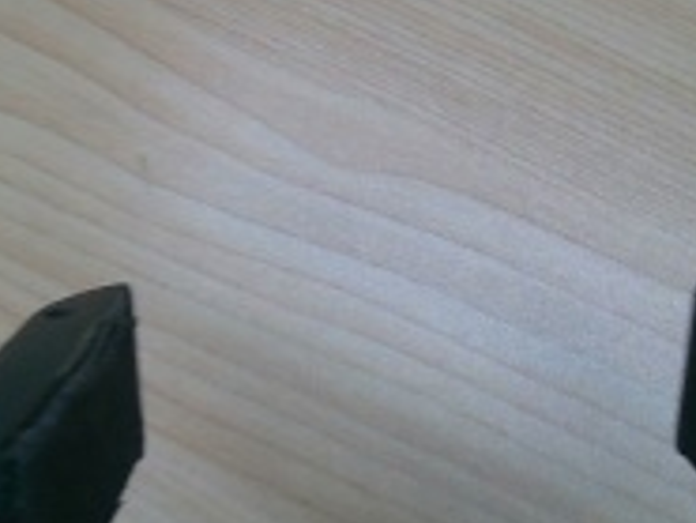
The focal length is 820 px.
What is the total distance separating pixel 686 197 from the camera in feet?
0.57

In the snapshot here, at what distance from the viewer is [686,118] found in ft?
0.60

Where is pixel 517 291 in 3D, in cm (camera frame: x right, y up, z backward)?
(3.4, -0.6, -16.4)

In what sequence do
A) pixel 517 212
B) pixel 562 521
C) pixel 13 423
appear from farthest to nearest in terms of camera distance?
pixel 517 212 > pixel 562 521 > pixel 13 423

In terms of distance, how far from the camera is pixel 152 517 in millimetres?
145

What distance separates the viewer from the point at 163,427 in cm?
15.2

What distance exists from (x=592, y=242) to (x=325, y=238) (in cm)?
5.5

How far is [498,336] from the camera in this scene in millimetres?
160

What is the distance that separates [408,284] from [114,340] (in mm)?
86

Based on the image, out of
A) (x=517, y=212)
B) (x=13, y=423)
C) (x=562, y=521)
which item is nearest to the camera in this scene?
(x=13, y=423)

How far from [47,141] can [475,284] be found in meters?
0.10

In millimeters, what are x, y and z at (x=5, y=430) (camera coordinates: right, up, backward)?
(-27, -14, -65)

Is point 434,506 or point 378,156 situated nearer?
point 434,506

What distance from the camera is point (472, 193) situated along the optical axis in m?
0.17

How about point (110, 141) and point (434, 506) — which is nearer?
point (434, 506)

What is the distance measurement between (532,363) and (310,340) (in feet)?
0.14

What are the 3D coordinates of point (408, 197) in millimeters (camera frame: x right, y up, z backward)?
(13, 13, -173)

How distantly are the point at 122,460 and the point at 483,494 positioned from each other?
0.262 feet

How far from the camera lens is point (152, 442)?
151 mm

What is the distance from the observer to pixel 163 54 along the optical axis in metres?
0.19

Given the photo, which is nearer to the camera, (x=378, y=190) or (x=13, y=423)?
(x=13, y=423)

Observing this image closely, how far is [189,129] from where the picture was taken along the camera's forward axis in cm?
17.9

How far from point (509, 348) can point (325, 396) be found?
37mm
